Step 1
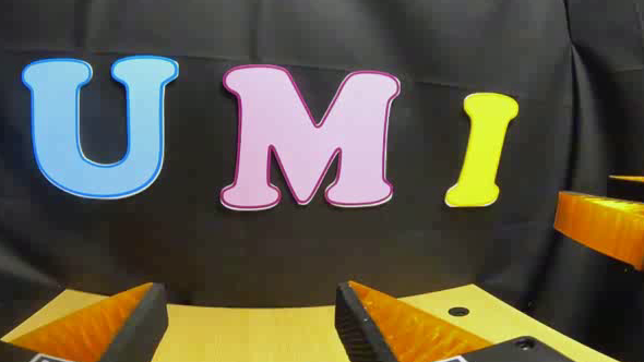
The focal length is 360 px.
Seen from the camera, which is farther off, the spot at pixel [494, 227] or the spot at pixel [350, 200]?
spot at pixel [494, 227]
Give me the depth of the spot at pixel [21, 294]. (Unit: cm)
56.8
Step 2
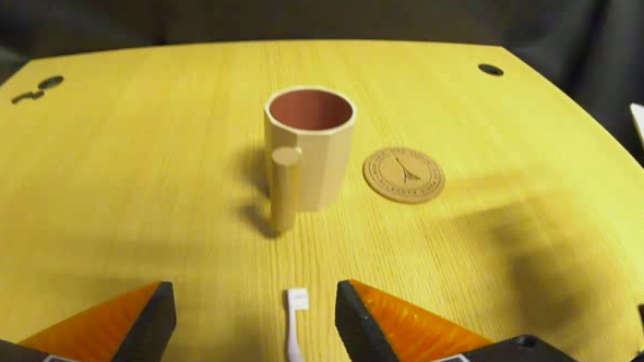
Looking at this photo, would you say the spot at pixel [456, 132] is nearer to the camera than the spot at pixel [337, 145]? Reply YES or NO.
NO.
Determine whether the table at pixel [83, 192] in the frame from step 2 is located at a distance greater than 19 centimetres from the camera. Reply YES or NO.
YES.
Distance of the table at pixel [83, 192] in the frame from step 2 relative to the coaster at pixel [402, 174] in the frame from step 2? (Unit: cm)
33.9
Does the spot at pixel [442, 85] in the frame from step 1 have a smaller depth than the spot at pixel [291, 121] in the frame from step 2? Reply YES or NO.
NO.
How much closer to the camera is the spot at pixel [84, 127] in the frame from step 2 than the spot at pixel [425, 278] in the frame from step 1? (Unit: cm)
45.4
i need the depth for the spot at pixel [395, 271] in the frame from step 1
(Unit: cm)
80.9
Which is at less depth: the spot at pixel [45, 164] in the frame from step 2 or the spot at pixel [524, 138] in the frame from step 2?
spot at pixel [45, 164] in the frame from step 2
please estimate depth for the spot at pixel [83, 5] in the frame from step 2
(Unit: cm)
44.5
